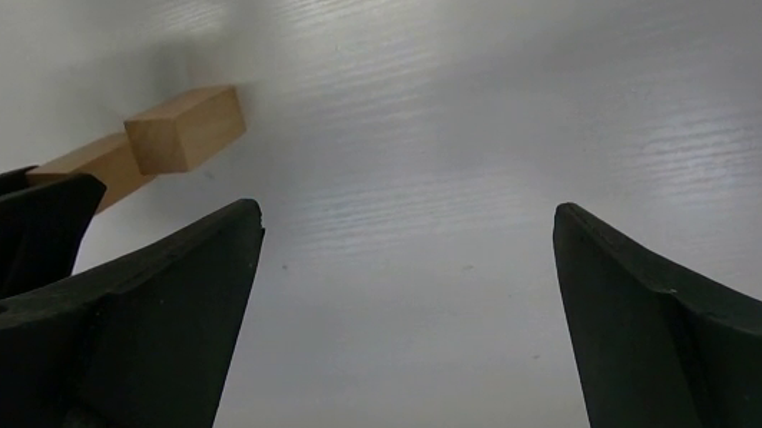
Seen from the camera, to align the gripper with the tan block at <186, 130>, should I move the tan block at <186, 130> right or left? Right
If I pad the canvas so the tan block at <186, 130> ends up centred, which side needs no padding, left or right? Right
